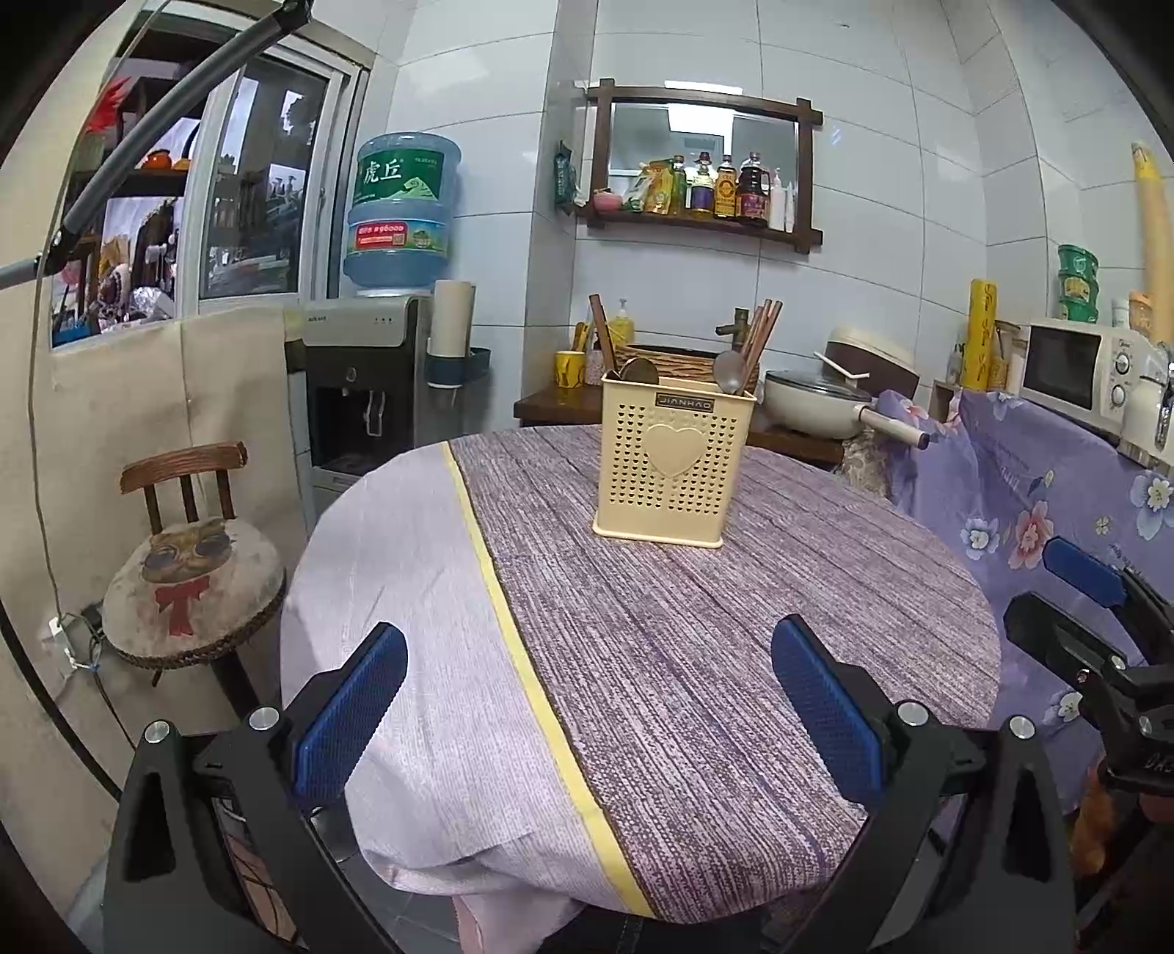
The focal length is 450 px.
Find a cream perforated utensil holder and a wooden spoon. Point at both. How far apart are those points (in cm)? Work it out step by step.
Cream perforated utensil holder: pixel (673, 463), depth ≈ 41.2 cm
Wooden spoon: pixel (640, 371), depth ≈ 43.0 cm
Gap across the image ≈ 9.6 cm
Depth gap = 43.0 − 41.2 = 1.8 cm
Distance = √(gap across the image² + depth gap²) = √(9.6² + 1.8²) = 9.8 cm
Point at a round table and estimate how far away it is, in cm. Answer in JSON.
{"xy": [661, 661], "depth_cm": 28.4}
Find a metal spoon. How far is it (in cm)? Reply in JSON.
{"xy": [731, 369], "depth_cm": 41.7}
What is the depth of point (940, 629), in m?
0.31
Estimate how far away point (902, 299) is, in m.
1.12
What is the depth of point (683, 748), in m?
0.21
